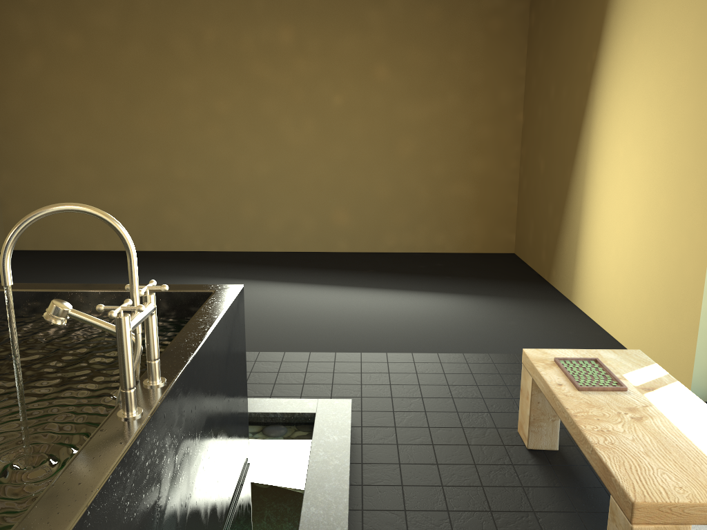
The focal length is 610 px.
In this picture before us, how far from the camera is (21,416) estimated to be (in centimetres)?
131

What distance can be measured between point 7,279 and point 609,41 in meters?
4.03

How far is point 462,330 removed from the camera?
4.14 metres

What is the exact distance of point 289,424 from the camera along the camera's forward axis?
2.81 m

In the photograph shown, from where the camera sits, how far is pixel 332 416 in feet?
9.03

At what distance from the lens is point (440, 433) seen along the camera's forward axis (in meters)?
2.76

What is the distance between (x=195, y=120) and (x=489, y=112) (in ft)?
9.95

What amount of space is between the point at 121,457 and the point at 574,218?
4.25 metres

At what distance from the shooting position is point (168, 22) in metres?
6.11

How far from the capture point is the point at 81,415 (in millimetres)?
1563

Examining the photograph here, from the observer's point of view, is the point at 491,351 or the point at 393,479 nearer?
the point at 393,479

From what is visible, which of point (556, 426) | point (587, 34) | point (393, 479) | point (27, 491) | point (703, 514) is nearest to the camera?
point (27, 491)

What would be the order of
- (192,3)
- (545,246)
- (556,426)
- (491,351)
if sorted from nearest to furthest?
(556,426), (491,351), (545,246), (192,3)

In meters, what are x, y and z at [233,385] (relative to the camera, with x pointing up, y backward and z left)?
(-0.47, -2.20, 0.43)

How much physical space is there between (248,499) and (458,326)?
2298 mm

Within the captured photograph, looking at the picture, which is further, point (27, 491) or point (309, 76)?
point (309, 76)

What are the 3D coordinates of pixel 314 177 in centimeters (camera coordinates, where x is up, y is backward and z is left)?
(82, -643, 41)

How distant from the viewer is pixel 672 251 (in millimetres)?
3265

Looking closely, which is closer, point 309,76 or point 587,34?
point 587,34

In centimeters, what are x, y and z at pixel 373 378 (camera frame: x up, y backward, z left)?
(-67, -335, -11)

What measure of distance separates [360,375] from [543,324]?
1573mm

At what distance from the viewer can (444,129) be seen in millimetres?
6311

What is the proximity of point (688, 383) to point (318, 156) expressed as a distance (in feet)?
13.9
